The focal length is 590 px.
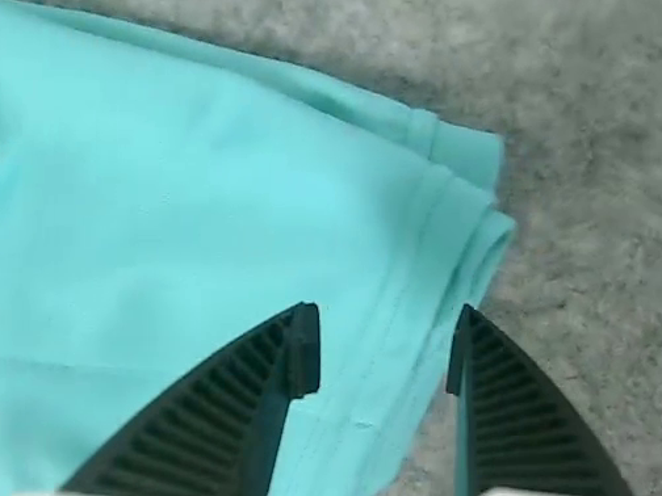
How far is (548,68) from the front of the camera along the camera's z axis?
0.588 feet

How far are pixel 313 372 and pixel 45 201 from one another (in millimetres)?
114

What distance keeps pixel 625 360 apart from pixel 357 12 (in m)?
0.145

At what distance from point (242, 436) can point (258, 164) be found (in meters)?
0.098

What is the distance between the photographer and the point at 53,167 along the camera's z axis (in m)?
0.186

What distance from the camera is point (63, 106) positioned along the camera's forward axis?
17.8 centimetres

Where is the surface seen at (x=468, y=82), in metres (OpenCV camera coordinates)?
(0.043, -0.052, 0.181)

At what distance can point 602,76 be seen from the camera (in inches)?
7.05

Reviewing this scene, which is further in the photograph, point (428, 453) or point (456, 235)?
point (428, 453)

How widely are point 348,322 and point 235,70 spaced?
82mm

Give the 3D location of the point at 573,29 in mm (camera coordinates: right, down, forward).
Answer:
(74, -67, 177)

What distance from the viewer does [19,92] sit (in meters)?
0.178

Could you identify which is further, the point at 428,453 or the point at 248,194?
the point at 428,453

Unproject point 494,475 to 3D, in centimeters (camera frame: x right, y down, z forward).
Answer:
(2.3, 3.2, 8.3)

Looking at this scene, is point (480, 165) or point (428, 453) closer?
point (480, 165)

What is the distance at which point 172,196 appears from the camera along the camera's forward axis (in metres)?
0.182

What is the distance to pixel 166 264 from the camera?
0.186 meters

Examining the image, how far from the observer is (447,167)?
17.5 cm

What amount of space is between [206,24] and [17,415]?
13.6cm

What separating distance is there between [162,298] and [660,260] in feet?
0.528

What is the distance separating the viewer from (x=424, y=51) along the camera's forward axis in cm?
18.0
